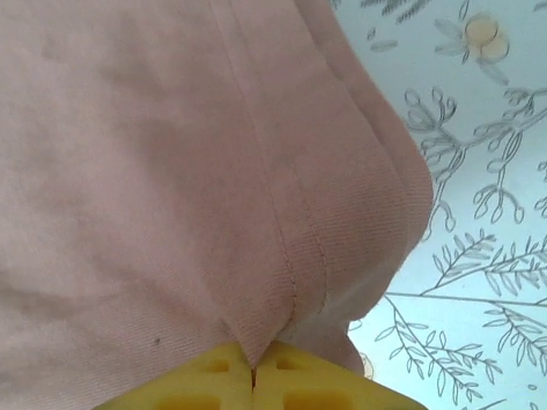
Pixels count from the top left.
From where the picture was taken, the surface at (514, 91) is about 6.3 in away.
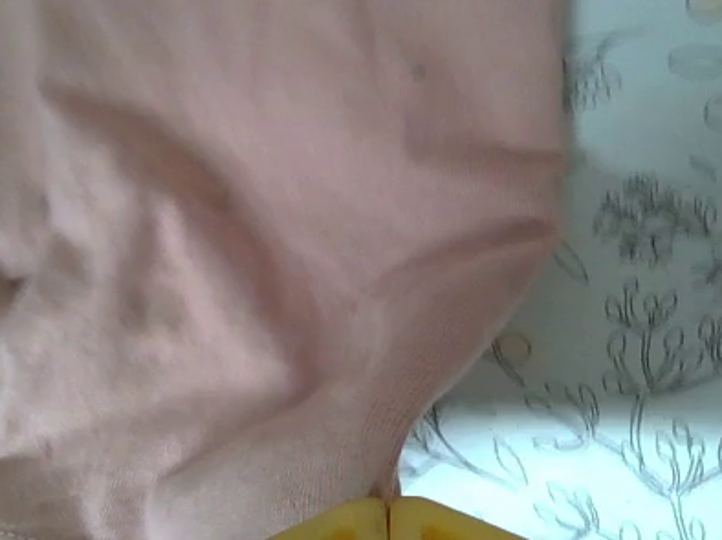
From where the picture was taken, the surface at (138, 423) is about 6.4 in away.
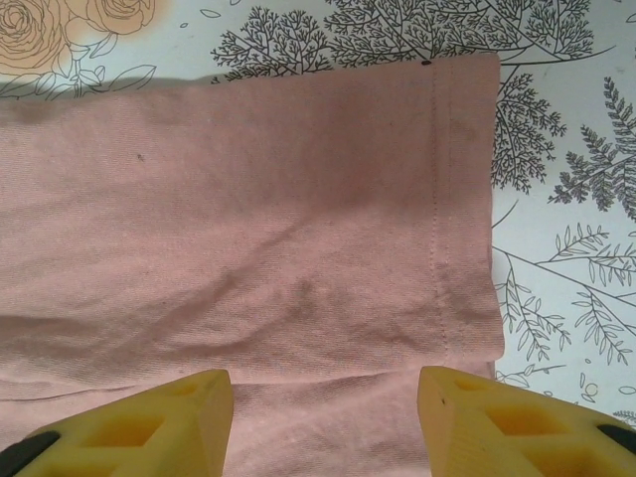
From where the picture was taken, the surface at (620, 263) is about 6.6 in away.
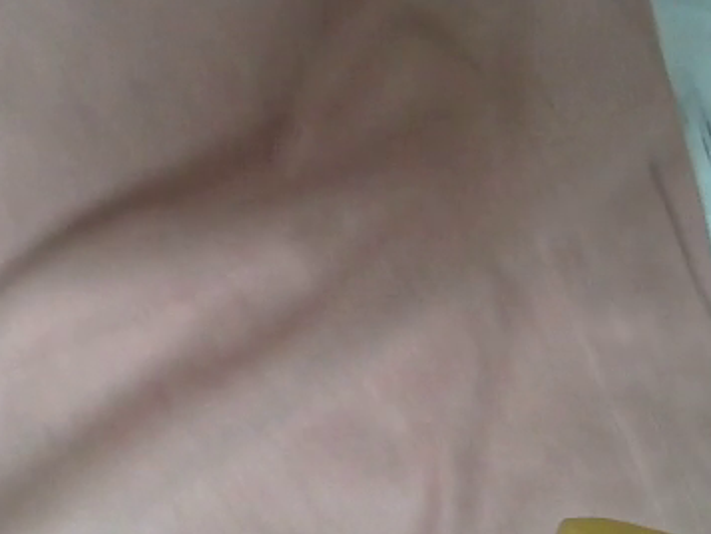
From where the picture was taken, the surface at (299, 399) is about 6.7 in away.
